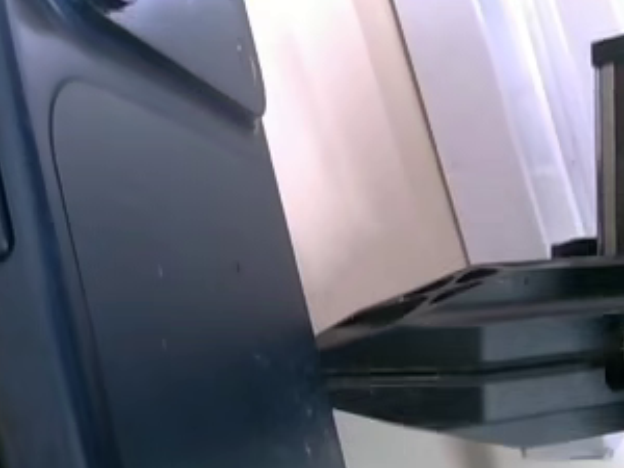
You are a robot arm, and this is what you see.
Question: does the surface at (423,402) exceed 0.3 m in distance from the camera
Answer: no

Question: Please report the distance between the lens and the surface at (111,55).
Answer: 0.081 m or so.

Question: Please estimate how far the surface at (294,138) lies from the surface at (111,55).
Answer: It comes to 0.092 m.

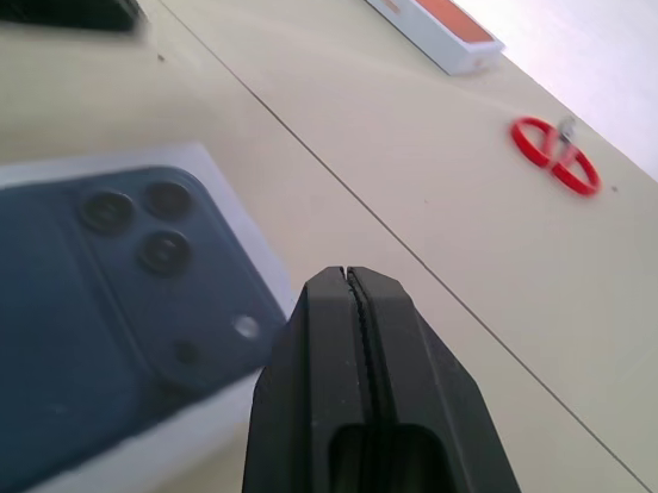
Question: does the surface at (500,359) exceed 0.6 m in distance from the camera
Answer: no

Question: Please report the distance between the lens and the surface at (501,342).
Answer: 0.260 m or so.

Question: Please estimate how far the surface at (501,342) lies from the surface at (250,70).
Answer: It comes to 0.234 m.

